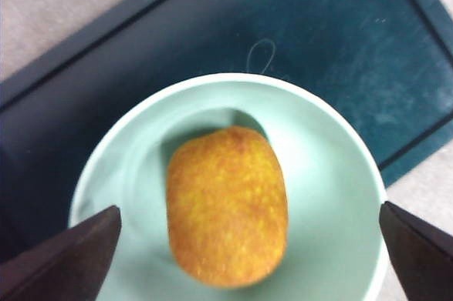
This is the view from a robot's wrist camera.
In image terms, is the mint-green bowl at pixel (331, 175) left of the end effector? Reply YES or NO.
NO
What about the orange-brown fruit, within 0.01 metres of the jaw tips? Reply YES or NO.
NO
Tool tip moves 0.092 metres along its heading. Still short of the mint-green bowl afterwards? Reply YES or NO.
NO
